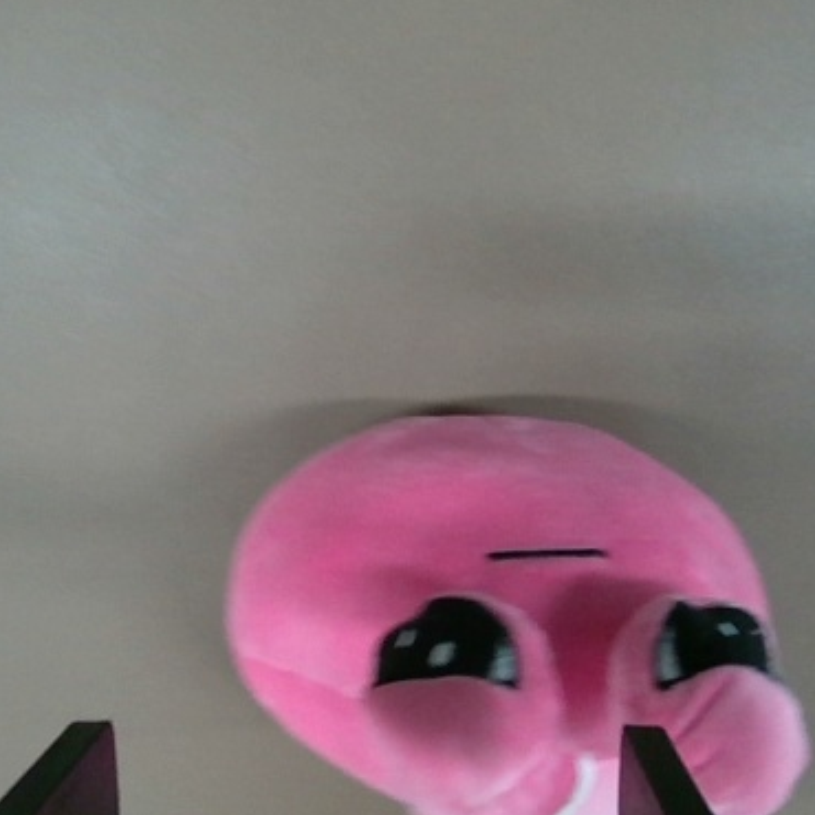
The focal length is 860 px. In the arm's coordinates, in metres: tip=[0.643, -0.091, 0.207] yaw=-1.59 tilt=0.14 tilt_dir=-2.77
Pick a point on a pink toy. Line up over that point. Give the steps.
Pink toy: pixel (465, 595)
Spot straight below the gripper: (368, 663)
Error right in the image ≈ 0.026 m
Error up in the image ≈ 0.010 m
Image right, in the arm's axes = (cos(yaw), sin(yaw)) = (cos(-1.59), sin(-1.59)) = (-0.019, -1.000)
Image up, in the arm's axes = (-sin(yaw), cos(yaw)) = (1.000, -0.019)
Move = error right × image right + error up × image up = 0.026 × (-0.019, -1.000) + 0.010 × (1.000, -0.019) = (0.010, -0.026) m
New position = tip + move = (0.643, -0.091) + (0.010, -0.026) = (0.653, -0.117) m
Length of the move = √(0.010² + (-0.026)²) = 0.028 m
Lined up already (within 0.02 m)? 0.028 ≥ 0.02, so no
